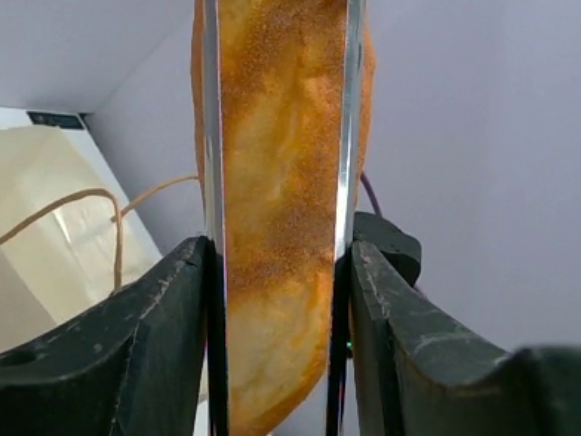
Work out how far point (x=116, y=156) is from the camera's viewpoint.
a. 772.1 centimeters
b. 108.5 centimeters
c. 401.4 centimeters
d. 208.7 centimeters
b. 108.5 centimeters
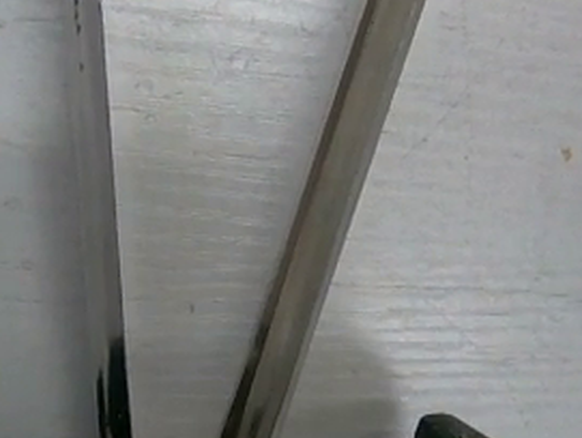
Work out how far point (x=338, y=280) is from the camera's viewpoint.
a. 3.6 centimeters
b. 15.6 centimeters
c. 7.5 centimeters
b. 15.6 centimeters
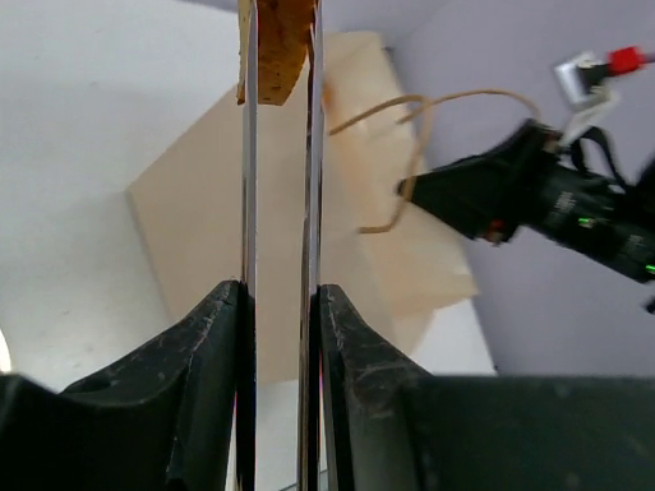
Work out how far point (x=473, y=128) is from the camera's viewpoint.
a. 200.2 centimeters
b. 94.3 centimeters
b. 94.3 centimeters
